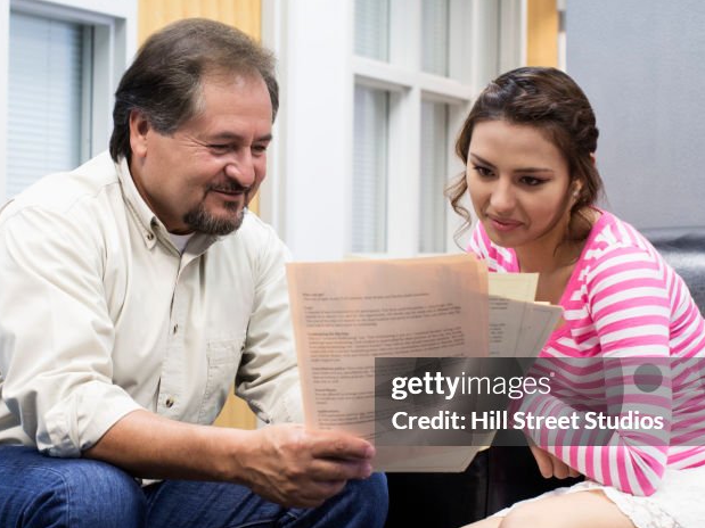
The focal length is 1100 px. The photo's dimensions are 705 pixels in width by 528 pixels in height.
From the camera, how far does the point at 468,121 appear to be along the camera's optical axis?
1743 mm

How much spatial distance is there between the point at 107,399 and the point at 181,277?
1.12ft

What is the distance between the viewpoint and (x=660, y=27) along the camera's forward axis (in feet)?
9.48

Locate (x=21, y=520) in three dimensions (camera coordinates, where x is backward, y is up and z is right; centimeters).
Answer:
(-142, -34, -43)

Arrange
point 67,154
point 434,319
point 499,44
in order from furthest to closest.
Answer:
point 499,44
point 67,154
point 434,319

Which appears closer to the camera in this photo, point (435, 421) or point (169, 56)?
point (435, 421)

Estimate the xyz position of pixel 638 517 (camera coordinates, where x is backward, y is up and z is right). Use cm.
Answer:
(-148, -33, 37)

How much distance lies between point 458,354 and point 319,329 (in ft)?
0.60

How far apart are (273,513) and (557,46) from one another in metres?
5.97

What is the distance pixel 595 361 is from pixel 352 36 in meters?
3.35

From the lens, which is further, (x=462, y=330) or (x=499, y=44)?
(x=499, y=44)

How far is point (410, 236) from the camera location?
5615 millimetres

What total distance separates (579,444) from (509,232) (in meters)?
0.34

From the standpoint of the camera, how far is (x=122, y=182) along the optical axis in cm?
174

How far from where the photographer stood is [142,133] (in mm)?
1734

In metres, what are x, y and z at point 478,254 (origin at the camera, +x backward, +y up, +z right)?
(-1.85, 0.02, 0.21)

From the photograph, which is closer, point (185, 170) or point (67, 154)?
point (185, 170)

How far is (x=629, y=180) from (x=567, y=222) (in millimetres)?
1277

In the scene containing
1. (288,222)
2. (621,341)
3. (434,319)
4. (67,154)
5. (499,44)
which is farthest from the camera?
(499,44)

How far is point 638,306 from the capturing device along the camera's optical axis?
154cm

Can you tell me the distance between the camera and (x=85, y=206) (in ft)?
5.44

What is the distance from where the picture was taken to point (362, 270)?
125 cm

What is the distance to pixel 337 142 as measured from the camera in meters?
4.58
